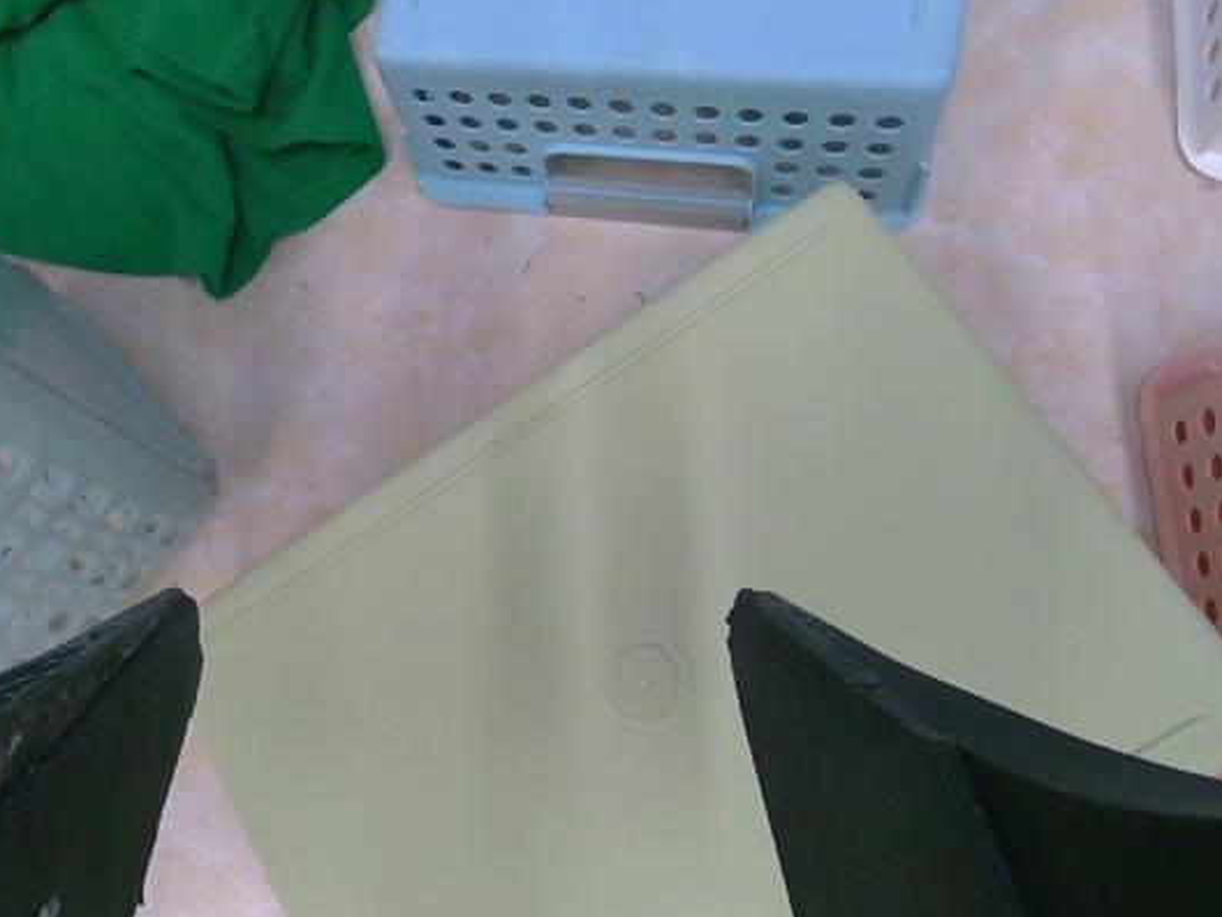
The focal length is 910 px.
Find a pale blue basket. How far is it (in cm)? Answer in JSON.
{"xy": [551, 54], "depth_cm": 29.8}
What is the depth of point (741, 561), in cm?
26.1
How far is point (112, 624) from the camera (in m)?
0.121
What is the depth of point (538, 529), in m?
0.277
